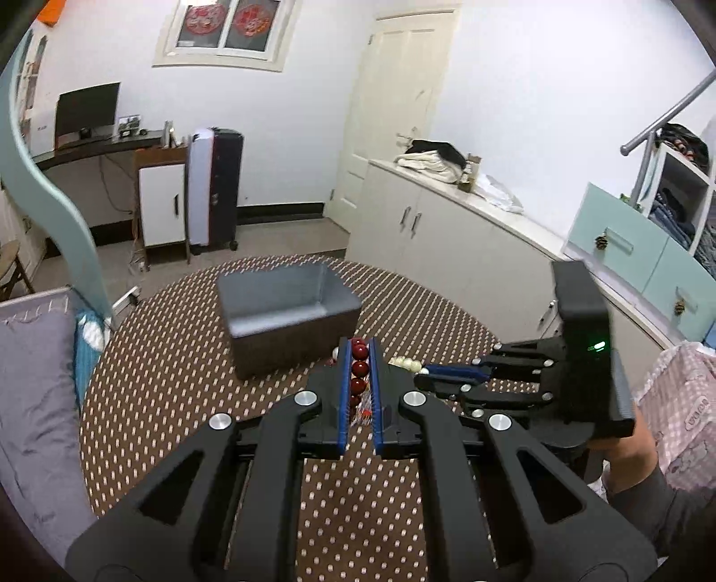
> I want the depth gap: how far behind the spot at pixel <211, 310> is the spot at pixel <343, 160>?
Depth difference is 1.97 m.
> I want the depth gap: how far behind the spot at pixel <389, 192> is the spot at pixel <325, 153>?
Depth difference is 0.98 m.
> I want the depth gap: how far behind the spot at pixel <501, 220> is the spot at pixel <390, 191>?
Depth difference is 0.38 m.
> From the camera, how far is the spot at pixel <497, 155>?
Roughly 1.26 m from the viewpoint.
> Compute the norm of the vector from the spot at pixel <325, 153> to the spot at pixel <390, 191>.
It comes to 1.28 m.
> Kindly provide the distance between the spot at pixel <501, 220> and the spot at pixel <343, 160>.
roughly 1.73 m
